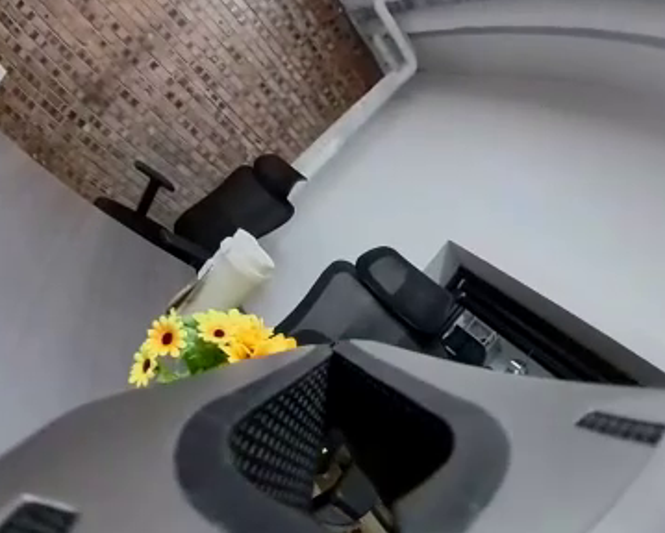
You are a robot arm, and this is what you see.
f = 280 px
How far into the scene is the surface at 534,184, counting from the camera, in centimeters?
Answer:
Approx. 97.8 centimeters
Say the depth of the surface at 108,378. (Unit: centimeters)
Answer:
Approx. 25.0 centimeters
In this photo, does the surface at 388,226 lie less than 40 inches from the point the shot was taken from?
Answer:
No
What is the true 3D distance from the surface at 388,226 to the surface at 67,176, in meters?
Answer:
Approx. 1.828 meters
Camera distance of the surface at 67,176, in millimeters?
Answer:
Approx. 1187 millimeters
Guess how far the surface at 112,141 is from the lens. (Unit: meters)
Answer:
Approx. 1.225 meters
